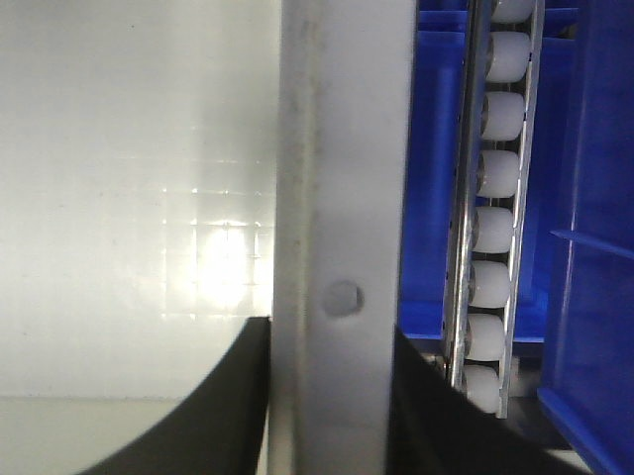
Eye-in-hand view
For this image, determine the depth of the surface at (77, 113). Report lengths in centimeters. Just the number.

27.8

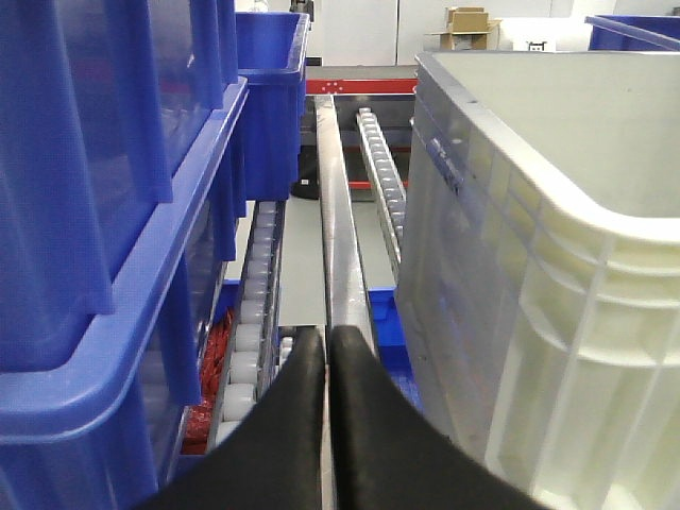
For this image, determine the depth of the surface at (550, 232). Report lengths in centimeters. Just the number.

18.2

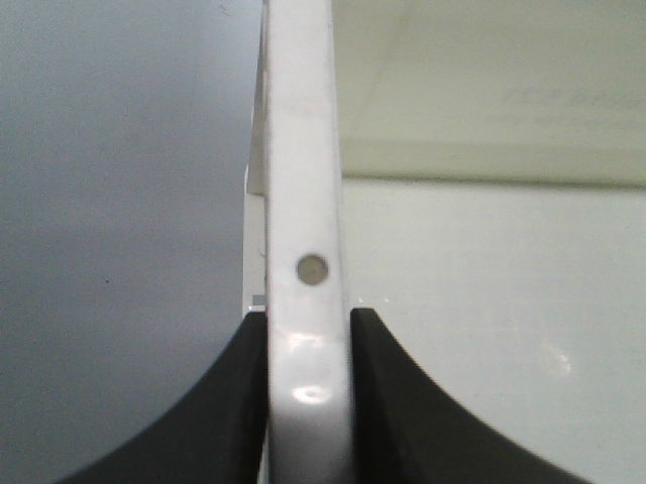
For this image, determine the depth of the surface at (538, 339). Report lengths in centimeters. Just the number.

32.3

